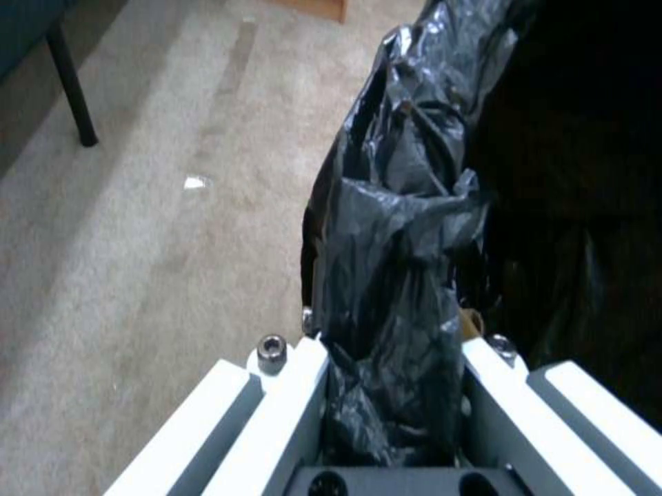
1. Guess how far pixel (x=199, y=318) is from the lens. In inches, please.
20.1
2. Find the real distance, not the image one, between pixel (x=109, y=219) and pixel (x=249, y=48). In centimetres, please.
52.7
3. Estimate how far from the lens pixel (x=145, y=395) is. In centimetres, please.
44.3
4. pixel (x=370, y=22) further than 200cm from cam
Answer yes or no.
no
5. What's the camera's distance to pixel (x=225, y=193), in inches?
25.4
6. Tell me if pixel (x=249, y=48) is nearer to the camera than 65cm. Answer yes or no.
no
